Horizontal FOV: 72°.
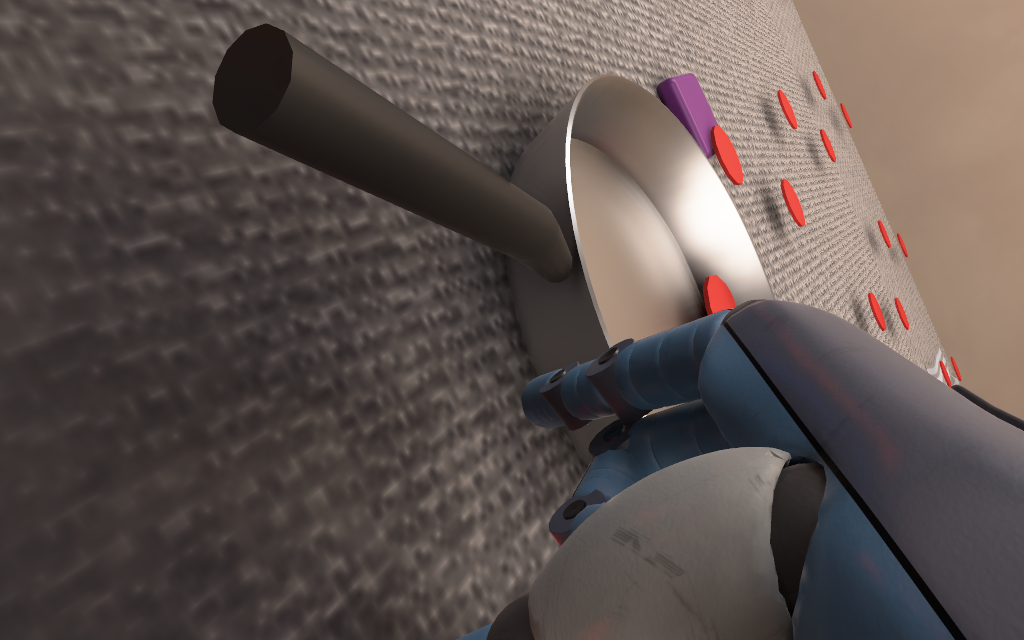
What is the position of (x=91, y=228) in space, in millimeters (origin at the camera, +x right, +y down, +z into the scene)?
(-102, -22, 171)

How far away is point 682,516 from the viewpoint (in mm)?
78

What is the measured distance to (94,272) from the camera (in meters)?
0.168

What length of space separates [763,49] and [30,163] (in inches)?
40.32

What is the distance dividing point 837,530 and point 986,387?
2056 mm

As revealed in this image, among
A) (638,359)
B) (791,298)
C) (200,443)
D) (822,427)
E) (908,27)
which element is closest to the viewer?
(822,427)

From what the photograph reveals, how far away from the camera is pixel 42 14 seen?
179 millimetres

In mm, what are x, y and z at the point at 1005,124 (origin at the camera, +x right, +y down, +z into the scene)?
(1088, -431, 1564)

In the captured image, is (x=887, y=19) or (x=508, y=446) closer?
(x=508, y=446)

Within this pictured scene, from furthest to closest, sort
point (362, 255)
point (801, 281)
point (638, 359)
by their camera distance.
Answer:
point (801, 281)
point (362, 255)
point (638, 359)

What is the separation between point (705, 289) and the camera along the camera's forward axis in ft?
1.414

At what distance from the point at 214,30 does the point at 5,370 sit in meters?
0.126

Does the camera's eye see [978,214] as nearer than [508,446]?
No

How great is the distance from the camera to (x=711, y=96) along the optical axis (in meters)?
0.686

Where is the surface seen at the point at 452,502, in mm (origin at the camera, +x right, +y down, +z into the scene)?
(-20, 61, 236)

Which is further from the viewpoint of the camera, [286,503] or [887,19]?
[887,19]

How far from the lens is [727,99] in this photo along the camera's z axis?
0.734 metres

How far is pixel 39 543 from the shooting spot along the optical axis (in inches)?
5.60

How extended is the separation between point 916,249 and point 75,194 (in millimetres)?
1908

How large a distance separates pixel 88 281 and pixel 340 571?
9.8 centimetres

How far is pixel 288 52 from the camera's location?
0.432ft

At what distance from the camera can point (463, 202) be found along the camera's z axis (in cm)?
18.6

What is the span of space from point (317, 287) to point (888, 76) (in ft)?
5.827
